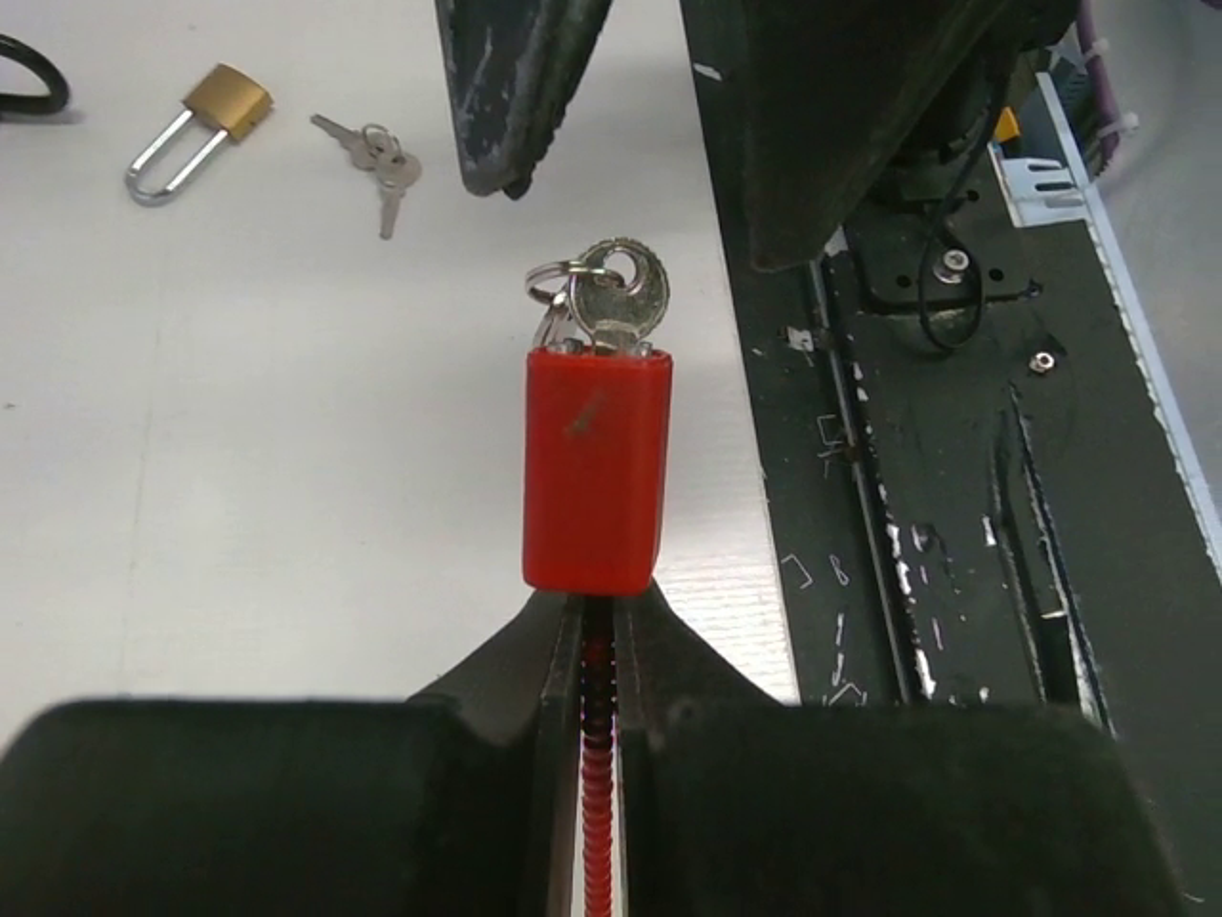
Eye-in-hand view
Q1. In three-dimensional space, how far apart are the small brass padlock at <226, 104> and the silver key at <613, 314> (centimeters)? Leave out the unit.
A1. 31.9

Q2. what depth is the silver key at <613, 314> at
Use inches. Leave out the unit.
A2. 4.0

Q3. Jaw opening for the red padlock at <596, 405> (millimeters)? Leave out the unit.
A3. 17

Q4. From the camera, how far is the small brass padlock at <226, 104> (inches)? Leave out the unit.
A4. 12.9

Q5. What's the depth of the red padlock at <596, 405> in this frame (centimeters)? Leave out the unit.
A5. 8.9

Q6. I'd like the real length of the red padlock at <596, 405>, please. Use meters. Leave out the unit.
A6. 0.030

